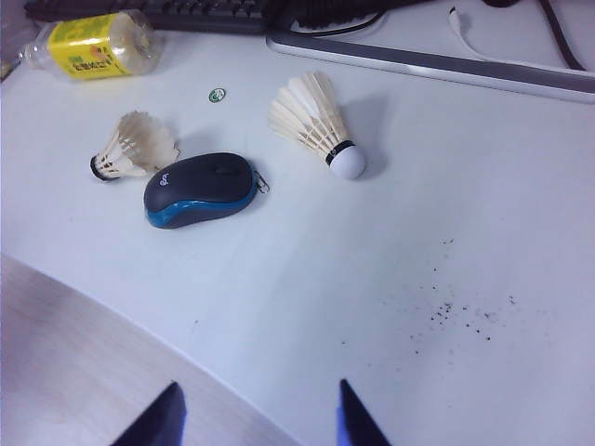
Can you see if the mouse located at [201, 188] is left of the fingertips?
Yes
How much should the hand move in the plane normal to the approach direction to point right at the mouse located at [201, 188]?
Left: 7.7 cm / down: 7.1 cm
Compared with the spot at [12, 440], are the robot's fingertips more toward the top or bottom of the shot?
Top
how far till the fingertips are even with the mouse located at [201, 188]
23.6 cm
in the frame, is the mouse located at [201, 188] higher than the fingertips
Yes
